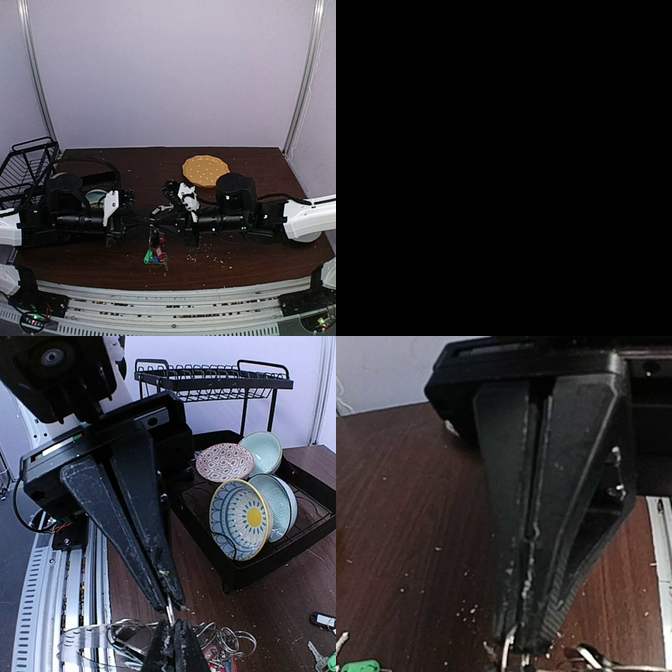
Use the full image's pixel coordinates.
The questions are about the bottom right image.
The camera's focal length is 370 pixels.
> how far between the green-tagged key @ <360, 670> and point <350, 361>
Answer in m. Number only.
0.700
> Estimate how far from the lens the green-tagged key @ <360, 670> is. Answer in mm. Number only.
327
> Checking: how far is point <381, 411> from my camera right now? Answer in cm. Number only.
76.5
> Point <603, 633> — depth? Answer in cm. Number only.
31.7
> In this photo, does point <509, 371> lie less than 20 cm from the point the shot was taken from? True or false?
True.
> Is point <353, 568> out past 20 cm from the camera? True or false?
True.
